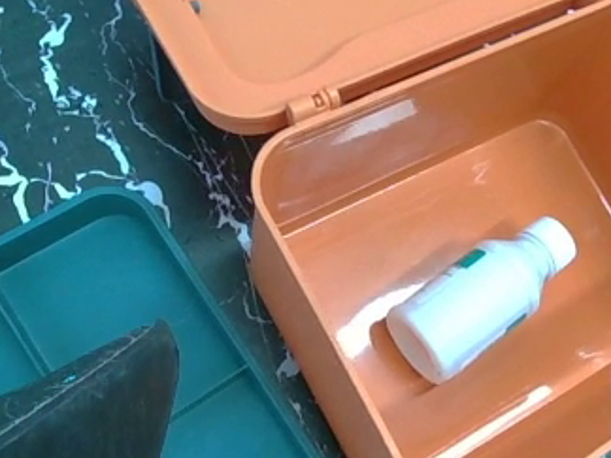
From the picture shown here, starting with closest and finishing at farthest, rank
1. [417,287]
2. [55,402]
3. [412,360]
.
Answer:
[55,402] < [412,360] < [417,287]

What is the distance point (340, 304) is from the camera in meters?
0.379

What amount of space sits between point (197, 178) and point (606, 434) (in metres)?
0.235

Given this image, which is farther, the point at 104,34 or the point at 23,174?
the point at 104,34

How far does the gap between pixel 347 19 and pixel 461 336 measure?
151 millimetres

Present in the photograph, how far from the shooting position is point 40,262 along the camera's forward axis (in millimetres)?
368

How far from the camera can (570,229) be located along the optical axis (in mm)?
407

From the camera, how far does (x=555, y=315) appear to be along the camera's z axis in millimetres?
390

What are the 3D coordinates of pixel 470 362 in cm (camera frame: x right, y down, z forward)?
(7.9, 6.4, 34.6)

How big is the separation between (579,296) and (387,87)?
0.589 ft

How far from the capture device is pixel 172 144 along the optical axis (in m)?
0.396

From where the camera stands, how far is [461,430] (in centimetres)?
36.6

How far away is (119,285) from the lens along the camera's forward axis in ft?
1.212

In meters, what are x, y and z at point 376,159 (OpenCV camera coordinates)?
(0.034, -0.033, 0.350)

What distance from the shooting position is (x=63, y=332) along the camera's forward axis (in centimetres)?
36.0

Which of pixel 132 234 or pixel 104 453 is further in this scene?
pixel 132 234

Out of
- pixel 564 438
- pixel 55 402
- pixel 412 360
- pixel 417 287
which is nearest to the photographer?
pixel 55 402

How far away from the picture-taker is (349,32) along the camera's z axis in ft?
1.060

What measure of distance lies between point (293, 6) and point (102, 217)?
5.47 inches

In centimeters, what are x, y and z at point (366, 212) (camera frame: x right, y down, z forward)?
(3.3, -0.9, 39.5)

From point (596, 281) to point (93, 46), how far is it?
30.1 cm

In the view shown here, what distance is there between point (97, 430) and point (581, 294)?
1.098ft

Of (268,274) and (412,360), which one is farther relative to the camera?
(412,360)
